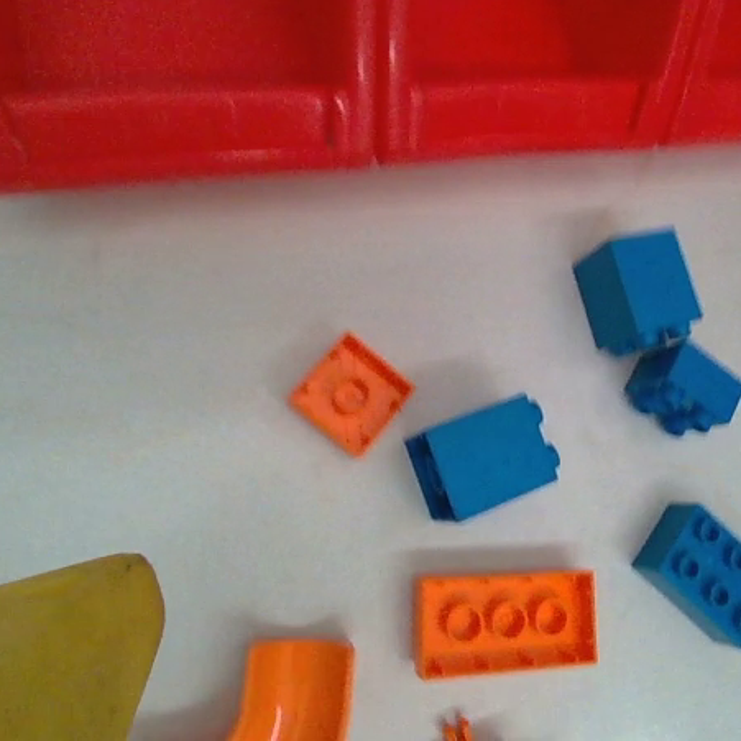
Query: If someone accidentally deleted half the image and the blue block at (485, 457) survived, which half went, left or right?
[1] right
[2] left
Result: [2]
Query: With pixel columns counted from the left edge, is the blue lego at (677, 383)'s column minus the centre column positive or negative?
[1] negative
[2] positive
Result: [2]
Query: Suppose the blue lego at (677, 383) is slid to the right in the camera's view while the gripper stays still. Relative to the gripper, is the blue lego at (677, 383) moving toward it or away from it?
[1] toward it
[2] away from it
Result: [2]
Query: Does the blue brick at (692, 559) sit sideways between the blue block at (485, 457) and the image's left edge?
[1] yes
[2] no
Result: [2]
